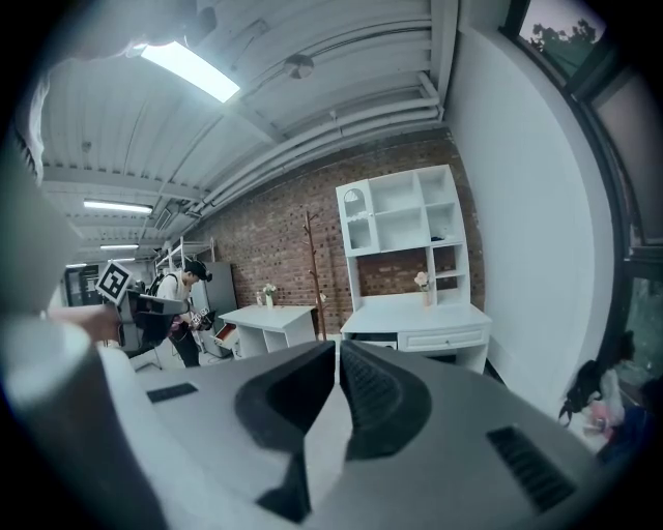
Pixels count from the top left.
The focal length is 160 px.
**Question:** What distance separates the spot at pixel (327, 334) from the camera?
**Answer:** 1.85 meters

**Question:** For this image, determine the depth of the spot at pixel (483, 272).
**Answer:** 1.23 meters

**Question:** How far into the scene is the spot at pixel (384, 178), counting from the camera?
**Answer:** 1.22 meters

